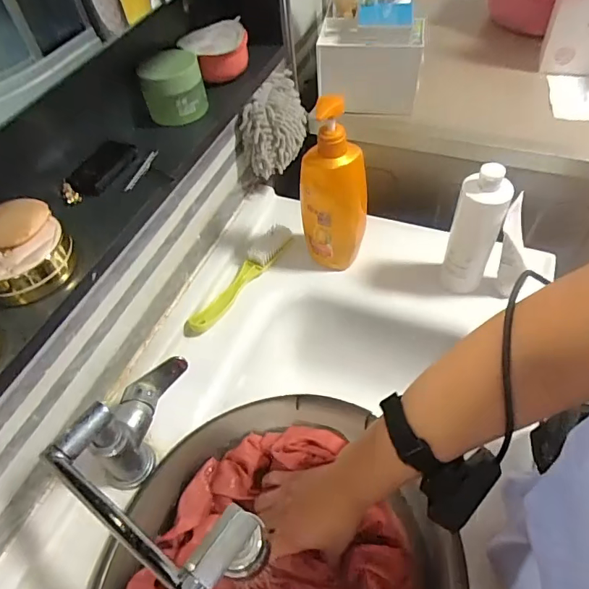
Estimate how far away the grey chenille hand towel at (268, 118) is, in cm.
73.5
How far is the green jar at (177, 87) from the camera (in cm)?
47.6
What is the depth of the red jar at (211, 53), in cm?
51.4
